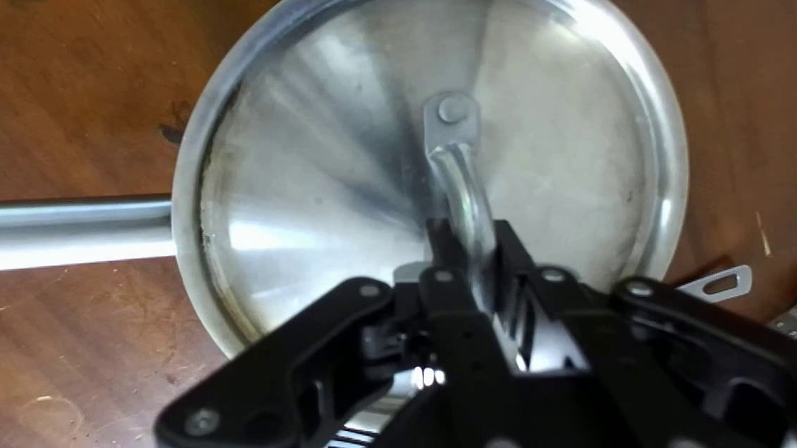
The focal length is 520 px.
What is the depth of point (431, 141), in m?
0.176
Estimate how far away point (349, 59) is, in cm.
17.1
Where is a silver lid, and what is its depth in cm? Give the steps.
Location: (315, 178)
Opposite edges: (174, 178), (673, 90)
Span in the image = √((673 - 174)² + (178 - 90)²) = 507 px
Actual span ≈ 17.3 cm
Depth = focal length · actual span / span in the image = 520 · 17.3 / 507 = 17.7 cm
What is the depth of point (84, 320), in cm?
28.4
